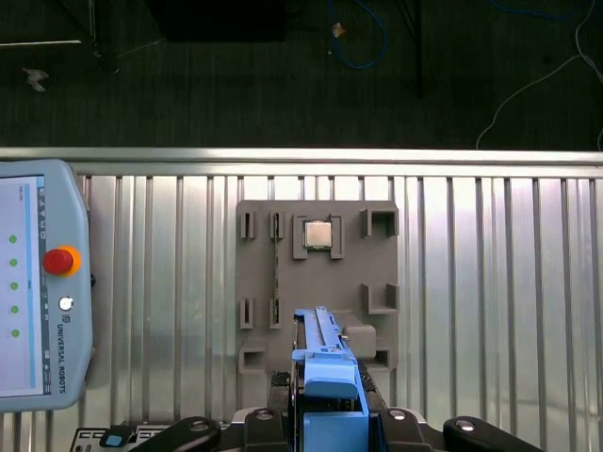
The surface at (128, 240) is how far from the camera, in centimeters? About 48 cm.
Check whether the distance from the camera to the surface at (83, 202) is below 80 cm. yes
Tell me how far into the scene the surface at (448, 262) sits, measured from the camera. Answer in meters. Close to 0.49 m.
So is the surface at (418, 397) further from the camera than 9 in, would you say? yes
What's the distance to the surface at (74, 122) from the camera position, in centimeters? 131 cm or so.
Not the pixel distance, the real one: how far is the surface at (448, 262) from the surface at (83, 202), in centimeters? About 46 cm.
